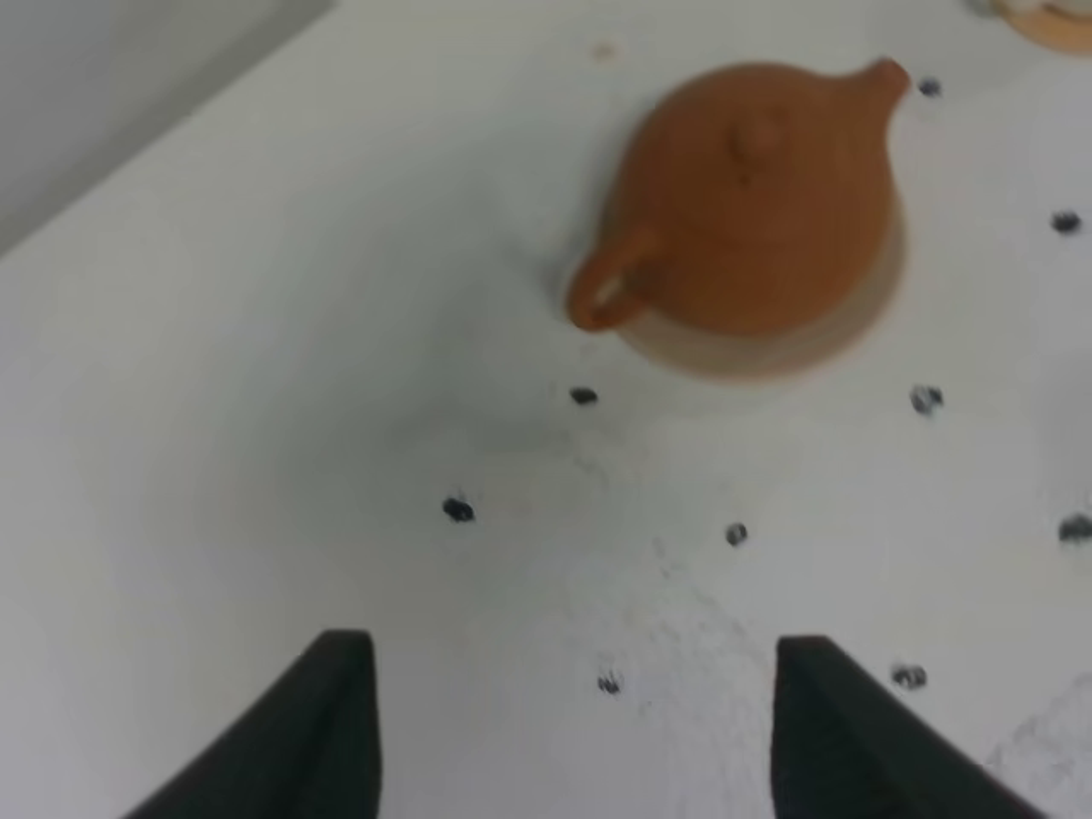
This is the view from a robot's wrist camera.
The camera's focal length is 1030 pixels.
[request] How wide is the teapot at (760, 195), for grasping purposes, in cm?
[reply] About 9.2 cm.
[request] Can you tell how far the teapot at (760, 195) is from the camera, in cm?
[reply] About 31.8 cm.
